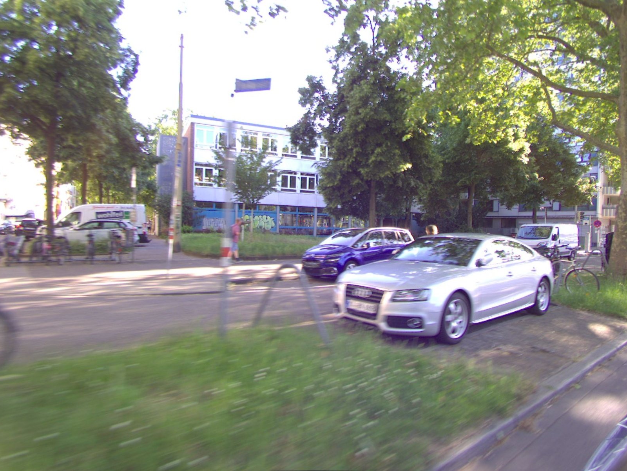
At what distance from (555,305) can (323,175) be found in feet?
48.0

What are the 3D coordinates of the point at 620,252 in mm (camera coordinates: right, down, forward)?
(8373, 443, 10504)

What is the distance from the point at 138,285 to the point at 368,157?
1438 cm

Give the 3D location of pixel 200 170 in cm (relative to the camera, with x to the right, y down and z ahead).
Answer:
(-1287, -712, 4442)

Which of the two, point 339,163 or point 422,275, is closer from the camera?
point 422,275

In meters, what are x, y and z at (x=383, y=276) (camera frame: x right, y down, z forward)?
(0.91, 0.51, 5.04)

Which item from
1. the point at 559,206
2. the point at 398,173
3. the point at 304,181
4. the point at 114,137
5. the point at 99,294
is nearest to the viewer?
the point at 99,294

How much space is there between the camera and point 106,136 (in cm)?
1604

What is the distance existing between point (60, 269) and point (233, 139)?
33.4ft

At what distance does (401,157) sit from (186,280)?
14.2 m

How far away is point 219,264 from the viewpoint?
548 inches

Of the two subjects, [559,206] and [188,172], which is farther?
[559,206]

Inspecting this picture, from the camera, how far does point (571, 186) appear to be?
114 feet

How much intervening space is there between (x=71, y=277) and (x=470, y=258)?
980cm

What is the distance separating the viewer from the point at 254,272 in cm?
1249

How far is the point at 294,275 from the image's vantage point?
12.5m

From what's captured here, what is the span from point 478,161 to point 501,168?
1788mm

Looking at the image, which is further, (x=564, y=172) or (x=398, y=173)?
(x=564, y=172)

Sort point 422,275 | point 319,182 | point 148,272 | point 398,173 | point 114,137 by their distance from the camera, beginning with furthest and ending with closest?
1. point 319,182
2. point 398,173
3. point 114,137
4. point 148,272
5. point 422,275

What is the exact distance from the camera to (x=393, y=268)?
5.27 metres

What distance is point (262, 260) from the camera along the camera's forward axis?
15.4m

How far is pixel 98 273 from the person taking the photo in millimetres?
11041

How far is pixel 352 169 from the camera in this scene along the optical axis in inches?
822
